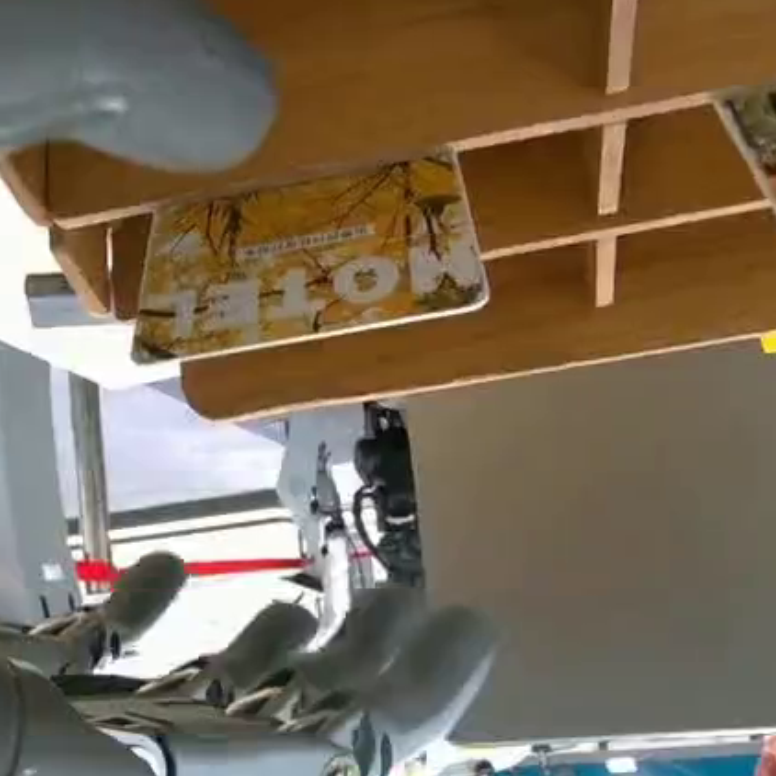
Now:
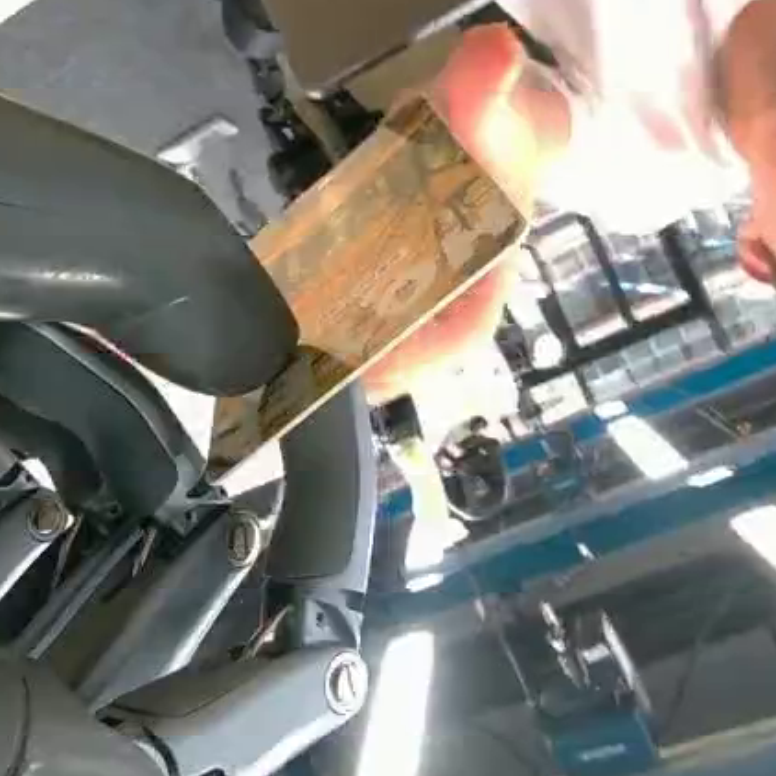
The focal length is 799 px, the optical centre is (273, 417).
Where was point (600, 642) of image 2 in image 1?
out of view
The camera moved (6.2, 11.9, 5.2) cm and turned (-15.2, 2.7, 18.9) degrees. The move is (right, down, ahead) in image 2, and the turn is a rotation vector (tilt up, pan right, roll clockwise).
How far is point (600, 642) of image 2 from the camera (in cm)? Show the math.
Match in image 1: out of view, so can't triangulate
Depth by eye ≈ 210.7 cm
